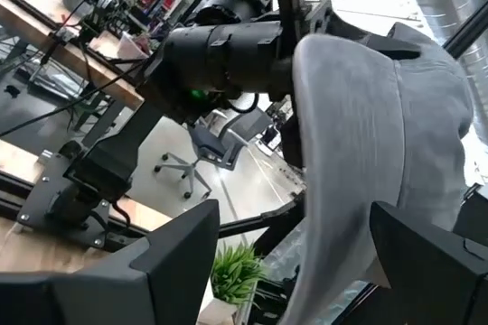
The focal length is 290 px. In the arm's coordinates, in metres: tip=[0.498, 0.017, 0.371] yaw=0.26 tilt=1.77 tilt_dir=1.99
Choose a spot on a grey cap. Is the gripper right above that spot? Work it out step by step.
Grey cap: pixel (362, 127)
Spot straight below the gripper: (301, 215)
Offset right in the picture ≈ -0.001 m
Offset up in the picture ≈ 0.007 m
Picture right, in the arm's axes = (cos(yaw), sin(yaw)) = (cos(0.26), sin(0.26)) = (0.966, 0.257)
Picture up, in the arm's axes = (-sin(yaw), cos(yaw)) = (-0.257, 0.966)
Move = offset right × picture right + offset up × picture up = -0.001 × (0.966, 0.257) + 0.007 × (-0.257, 0.966) = (-0.003, 0.007) m
Target = tip + move = (0.498, 0.017) + (-0.003, 0.007) = (0.495, 0.024) m
Distance to move = √((-0.003)² + 0.007²) = 0.008 m
Lined up (within 0.02 m)? 0.008 < 0.02, so yes
